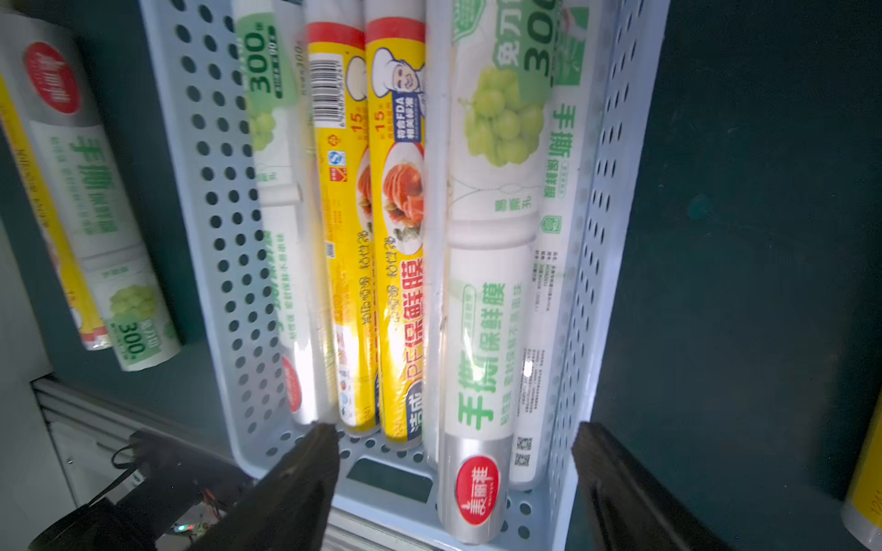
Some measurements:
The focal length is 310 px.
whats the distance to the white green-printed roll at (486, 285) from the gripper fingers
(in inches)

Roughly 2.8 inches.

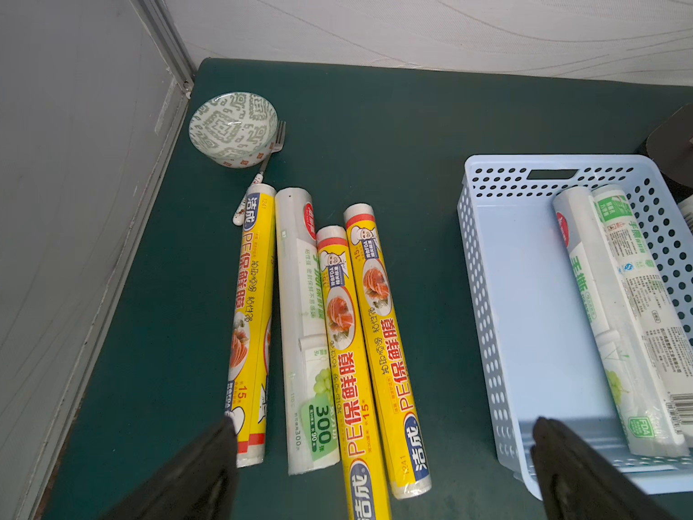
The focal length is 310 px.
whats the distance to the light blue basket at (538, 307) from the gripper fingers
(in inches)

Roughly 13.6 inches.

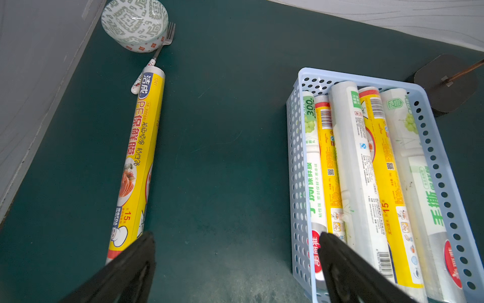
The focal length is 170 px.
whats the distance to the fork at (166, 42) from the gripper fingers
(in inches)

Roughly 16.3 inches.

